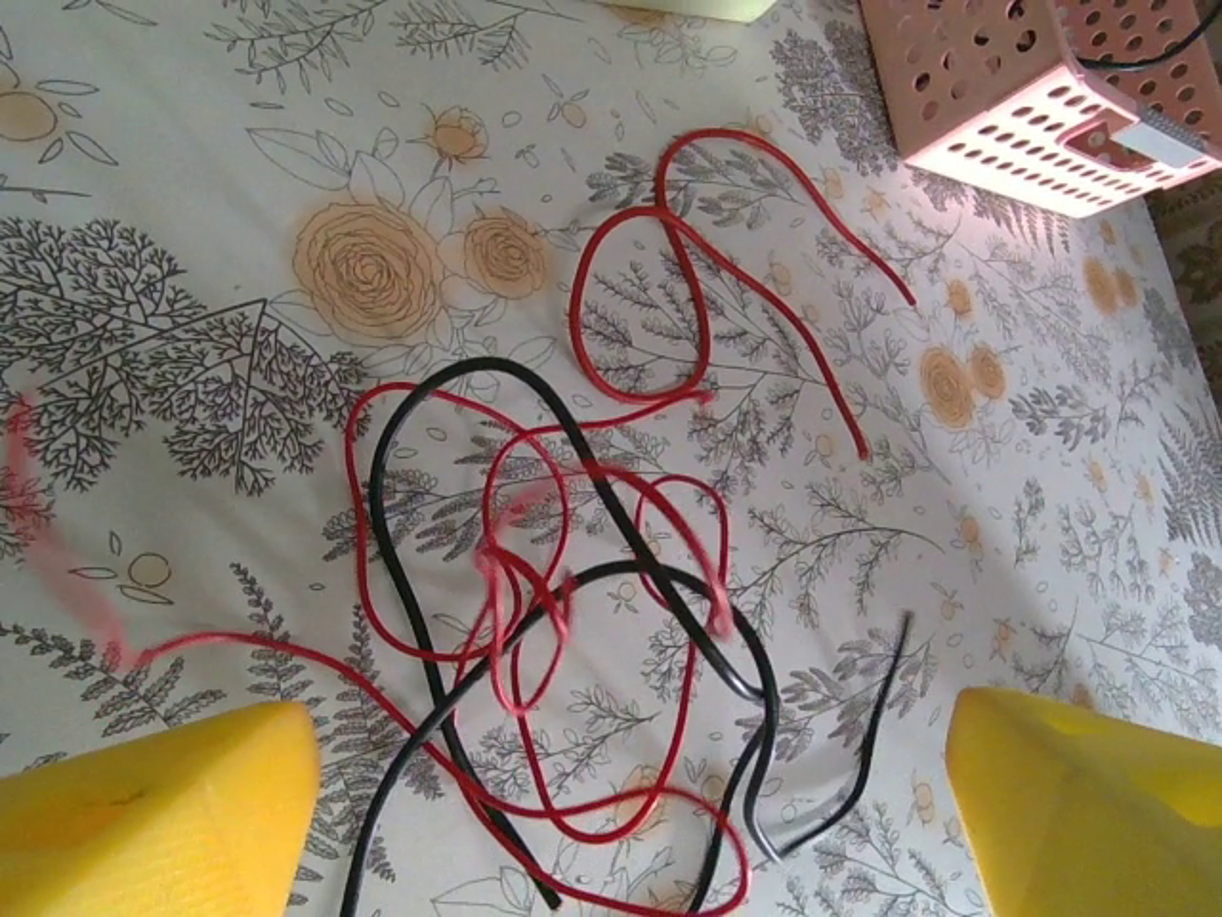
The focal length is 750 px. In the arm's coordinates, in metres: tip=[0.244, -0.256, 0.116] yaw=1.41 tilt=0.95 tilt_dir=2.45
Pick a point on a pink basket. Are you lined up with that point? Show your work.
Pink basket: at (995, 104)
Where the gripper would land if it went straight down: (383, 722)
Error right in the image ≈ 0.222 m
Error up in the image ≈ 0.246 m
Image right, in the arm's axes = (cos(yaw), sin(yaw)) = (cos(1.41), sin(1.41)) = (0.160, 0.987)
Image up, in the arm's axes = (-sin(yaw), cos(yaw)) = (-0.987, 0.160)
Move = error right × image right + error up × image up = 0.222 × (0.160, 0.987) + 0.246 × (-0.987, 0.160) = (-0.207, 0.258) m
New position = tip + move = (0.244, -0.256) + (-0.207, 0.258) = (0.037, 0.002) m
Distance to move = √((-0.207)² + 0.258²) = 0.331 m
Lined up (within 0.02 m)? 0.331 ≥ 0.02, so no
